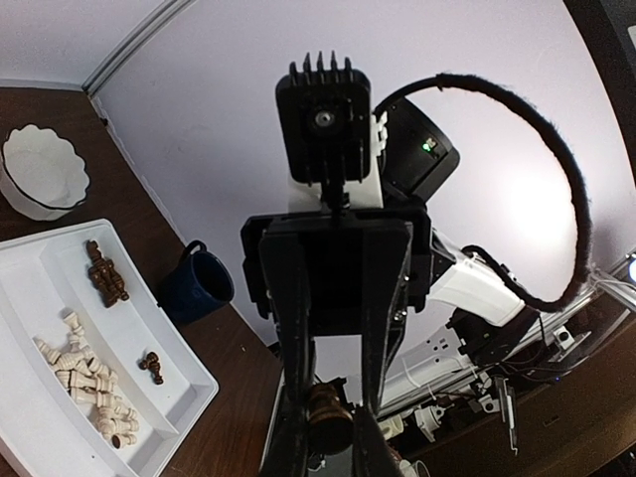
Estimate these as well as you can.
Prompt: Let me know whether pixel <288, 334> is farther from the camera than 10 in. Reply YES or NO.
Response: NO

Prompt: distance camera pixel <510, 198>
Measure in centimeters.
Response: Close to 59.6 cm.

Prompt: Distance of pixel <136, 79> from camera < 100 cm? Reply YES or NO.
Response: YES

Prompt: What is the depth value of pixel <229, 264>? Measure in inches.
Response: Roughly 26.0 in from the viewpoint.

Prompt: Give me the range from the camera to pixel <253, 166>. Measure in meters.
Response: 0.602 m from the camera.

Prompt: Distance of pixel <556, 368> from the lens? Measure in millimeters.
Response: Estimated at 601 mm.

